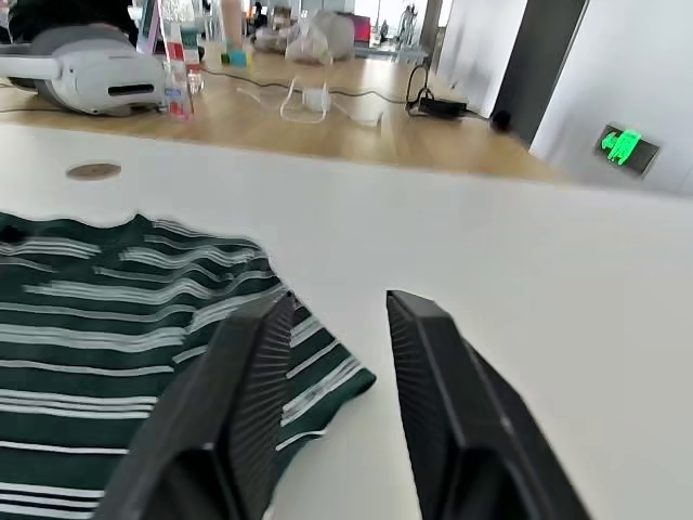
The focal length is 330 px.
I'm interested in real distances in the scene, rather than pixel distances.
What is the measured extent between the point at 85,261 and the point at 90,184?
140 millimetres

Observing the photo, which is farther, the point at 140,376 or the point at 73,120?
the point at 73,120

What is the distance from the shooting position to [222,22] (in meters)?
1.02

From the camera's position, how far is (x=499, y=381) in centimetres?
6.2

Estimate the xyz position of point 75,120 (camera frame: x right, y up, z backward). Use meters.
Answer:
(-0.384, 0.223, -0.461)

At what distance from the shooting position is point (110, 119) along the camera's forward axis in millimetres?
481

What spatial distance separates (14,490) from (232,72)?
1009 millimetres

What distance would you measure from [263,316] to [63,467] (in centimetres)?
11.3

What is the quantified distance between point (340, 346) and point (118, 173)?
1.014 feet

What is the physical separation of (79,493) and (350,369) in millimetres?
113

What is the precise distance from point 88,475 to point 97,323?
0.08 m

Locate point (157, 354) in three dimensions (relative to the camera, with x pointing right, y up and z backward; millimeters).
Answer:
(-92, -37, -159)

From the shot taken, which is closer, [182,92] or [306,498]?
[306,498]

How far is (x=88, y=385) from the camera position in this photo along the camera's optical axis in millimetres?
147

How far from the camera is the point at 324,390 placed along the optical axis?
0.16 meters

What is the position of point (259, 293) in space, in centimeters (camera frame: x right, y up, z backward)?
(-5.3, -0.9, -19.9)

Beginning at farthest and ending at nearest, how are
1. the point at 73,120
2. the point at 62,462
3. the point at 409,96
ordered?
the point at 409,96 → the point at 73,120 → the point at 62,462

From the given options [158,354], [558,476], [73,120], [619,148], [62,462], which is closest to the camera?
[558,476]

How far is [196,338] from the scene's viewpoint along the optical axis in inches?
6.49

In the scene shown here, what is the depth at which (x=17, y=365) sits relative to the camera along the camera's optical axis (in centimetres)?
15.1

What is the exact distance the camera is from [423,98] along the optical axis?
709 mm

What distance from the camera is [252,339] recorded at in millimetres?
69

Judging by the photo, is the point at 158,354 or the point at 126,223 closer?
the point at 158,354
